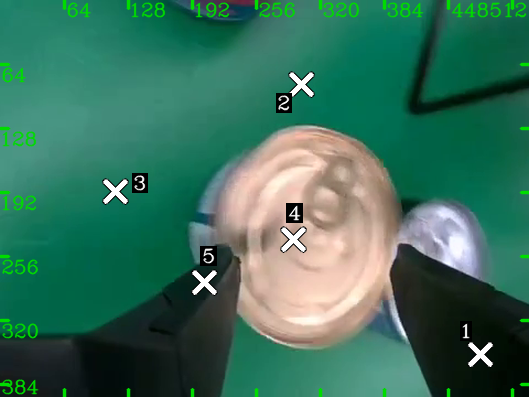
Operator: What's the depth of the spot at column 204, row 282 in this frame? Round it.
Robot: ~8 centimeters.
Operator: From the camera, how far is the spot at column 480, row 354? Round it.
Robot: ~6 centimeters.
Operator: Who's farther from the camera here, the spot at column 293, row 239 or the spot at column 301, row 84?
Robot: The spot at column 301, row 84.
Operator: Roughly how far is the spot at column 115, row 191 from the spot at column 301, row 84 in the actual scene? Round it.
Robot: ~11 centimeters.
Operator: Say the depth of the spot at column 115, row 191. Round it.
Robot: ~14 centimeters.
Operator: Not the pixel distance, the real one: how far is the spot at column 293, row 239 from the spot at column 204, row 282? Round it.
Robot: ~6 centimeters.
